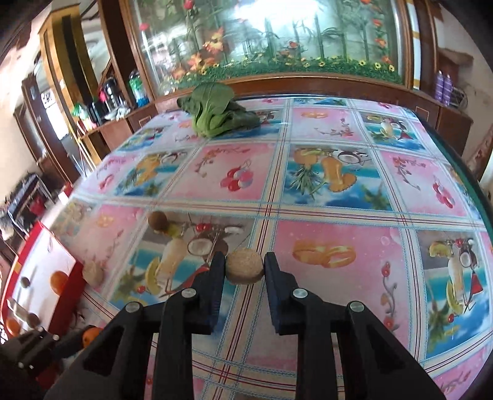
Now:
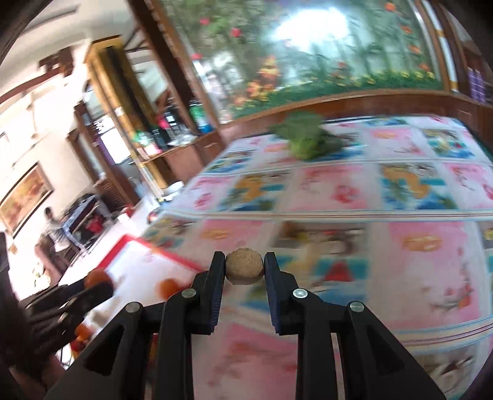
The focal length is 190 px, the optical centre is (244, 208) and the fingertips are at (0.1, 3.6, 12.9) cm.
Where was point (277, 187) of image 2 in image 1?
[170, 168]
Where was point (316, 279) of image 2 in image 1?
[173, 285]
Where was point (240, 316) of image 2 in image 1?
[109, 314]
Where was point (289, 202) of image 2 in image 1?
[174, 187]
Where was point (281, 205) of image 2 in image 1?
[166, 190]
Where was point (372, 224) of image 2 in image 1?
[257, 221]
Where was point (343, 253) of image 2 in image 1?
[209, 256]
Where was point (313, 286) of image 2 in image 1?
[167, 293]
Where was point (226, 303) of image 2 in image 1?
[100, 300]
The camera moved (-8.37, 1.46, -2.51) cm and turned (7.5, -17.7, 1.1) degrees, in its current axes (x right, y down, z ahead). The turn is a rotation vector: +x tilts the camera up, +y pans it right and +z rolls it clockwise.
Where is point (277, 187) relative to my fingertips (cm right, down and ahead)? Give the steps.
Same point in image 1: (170, 168)
Lens distortion: too large to triangulate
Depth by eye ≈ 33.1 cm
Right of the camera = (x - centre x) · depth / focal length = (277 - 244) · 33.1 / 190 = 5.7 cm
Down from the camera = (y - centre y) · depth / focal length = (187 - 208) · 33.1 / 190 = -3.7 cm
From the fingertips = (right, down, depth) - fingertips = (5.7, -3.7, 33.1) - (0.1, 3.6, 12.9) = (5.6, -7.3, 20.2) cm
Would the fingertips close on that exact spot? no
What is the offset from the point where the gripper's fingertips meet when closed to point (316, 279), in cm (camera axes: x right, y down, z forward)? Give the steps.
Same point in image 1: (173, 285)
Lens distortion: too large to triangulate
Depth by eye ≈ 16.9 cm
Right of the camera ≈ 7.2 cm
Down from the camera ≈ 7.1 cm
From the fingertips = (right, down, depth) - fingertips = (7.2, 7.1, 16.9) - (0.1, 3.6, 12.9) = (7.1, 3.5, 4.0) cm
Would the fingertips close on that exact spot? no
